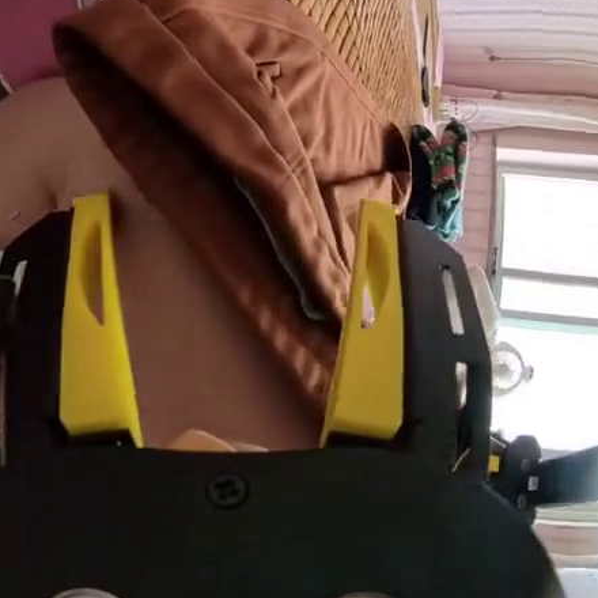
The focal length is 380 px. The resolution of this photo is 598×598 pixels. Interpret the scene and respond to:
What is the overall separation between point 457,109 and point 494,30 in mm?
596

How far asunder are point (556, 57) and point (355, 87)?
2509 mm

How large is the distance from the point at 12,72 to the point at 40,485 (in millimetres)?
420

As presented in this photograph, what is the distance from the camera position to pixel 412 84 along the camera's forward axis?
3.388ft

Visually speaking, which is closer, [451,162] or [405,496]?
[405,496]

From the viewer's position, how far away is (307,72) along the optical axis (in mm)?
315

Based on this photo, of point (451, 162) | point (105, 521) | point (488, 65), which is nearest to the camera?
point (105, 521)

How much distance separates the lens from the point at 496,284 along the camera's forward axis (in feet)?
7.314

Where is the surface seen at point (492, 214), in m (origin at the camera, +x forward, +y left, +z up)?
(2.254, -1.244, 0.469)

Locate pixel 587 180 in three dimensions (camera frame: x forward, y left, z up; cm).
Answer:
(216.9, -203.1, 65.5)

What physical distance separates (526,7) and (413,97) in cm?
155.8

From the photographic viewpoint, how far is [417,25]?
1.100 meters

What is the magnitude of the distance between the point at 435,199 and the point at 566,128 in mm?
1927

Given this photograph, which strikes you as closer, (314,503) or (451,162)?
(314,503)

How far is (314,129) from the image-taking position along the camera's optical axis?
1.201 ft

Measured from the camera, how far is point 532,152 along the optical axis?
2276mm

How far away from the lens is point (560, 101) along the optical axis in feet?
6.750

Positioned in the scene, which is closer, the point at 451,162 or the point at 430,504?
the point at 430,504

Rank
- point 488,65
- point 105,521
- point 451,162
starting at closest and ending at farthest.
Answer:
point 105,521 → point 451,162 → point 488,65

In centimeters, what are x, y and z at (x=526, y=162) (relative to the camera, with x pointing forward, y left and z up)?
(234.0, -163.7, 84.2)

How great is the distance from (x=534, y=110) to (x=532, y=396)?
1.787 m

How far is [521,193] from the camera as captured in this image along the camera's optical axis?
236.2cm

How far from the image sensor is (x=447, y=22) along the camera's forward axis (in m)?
1.930
